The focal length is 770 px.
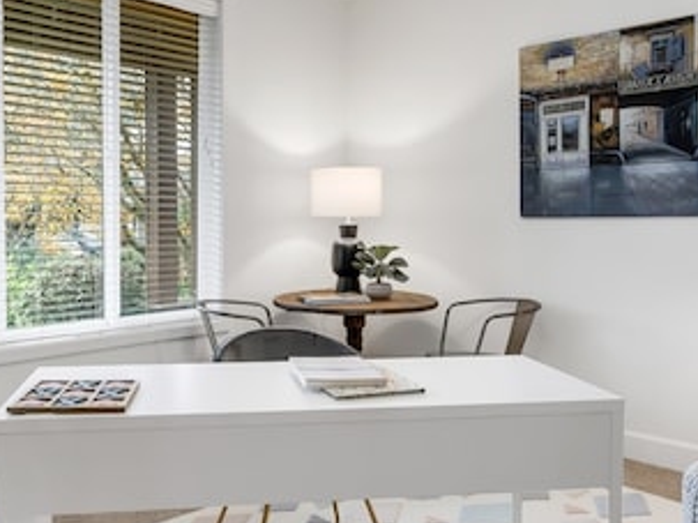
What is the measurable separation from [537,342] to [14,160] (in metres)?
2.64

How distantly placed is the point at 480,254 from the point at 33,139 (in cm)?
231

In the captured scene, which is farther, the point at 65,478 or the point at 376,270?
the point at 376,270

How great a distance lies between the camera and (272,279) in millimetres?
4339

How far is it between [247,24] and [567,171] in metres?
1.85

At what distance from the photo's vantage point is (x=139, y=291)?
3.76 m

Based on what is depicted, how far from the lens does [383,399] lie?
5.63 feet

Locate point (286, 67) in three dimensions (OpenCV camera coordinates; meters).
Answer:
(-0.36, -1.11, 4.35)

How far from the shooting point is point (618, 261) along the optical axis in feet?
12.0

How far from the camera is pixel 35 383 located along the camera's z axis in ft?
5.78

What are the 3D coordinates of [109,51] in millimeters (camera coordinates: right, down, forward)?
(-1142, -997, 3560)

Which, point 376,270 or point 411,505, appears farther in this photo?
point 376,270

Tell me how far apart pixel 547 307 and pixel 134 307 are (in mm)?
2052

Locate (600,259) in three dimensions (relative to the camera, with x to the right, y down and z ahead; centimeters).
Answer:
(118, -1, 372)

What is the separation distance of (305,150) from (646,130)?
1859mm

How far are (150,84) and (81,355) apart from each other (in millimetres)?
1379

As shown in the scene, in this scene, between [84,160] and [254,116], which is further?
[254,116]

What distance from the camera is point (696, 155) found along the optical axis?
11.0 feet

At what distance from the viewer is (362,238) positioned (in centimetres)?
467

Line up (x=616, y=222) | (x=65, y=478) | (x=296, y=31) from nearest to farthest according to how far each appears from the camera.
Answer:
1. (x=65, y=478)
2. (x=616, y=222)
3. (x=296, y=31)

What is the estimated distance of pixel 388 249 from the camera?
3.98 metres

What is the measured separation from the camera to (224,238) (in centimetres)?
405

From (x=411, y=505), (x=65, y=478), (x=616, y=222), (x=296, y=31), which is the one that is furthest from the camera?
(x=296, y=31)
